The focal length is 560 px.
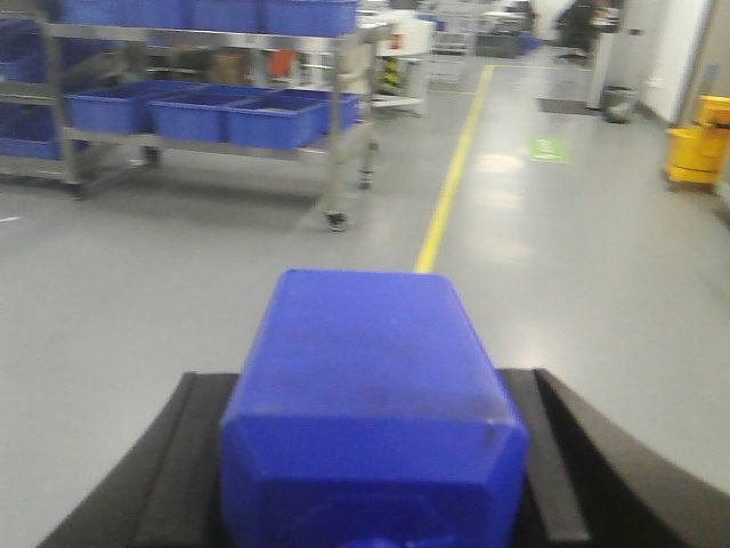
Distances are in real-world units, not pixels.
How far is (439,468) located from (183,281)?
2.216 metres

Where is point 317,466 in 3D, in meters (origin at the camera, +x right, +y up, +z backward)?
(-0.006, -0.026, -0.070)

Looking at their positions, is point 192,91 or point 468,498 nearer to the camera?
point 468,498

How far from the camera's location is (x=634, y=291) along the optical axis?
217.4cm

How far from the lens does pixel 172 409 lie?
93 mm

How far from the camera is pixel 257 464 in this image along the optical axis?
0.070 metres

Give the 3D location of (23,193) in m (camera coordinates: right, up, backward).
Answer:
(-1.804, 0.322, -3.027)

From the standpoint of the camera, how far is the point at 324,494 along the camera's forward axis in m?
0.069

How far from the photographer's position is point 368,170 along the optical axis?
323.2 centimetres

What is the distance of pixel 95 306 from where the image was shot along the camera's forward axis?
78.32 inches

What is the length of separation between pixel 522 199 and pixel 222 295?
70.15 inches

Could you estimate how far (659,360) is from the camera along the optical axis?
1765mm

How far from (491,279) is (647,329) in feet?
1.883

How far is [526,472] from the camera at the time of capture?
85mm

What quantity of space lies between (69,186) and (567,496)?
3.439m

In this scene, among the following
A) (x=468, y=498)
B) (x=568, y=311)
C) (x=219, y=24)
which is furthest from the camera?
(x=219, y=24)

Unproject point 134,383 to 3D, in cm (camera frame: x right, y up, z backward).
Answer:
(-64.6, -36.4, -160.4)

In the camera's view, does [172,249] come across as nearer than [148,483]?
No

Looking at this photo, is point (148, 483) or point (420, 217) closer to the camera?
point (148, 483)

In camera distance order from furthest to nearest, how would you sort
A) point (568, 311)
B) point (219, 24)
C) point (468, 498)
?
1. point (219, 24)
2. point (568, 311)
3. point (468, 498)

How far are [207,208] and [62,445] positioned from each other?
1672mm

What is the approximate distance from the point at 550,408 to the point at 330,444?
0.045 metres

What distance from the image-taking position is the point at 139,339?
1810mm
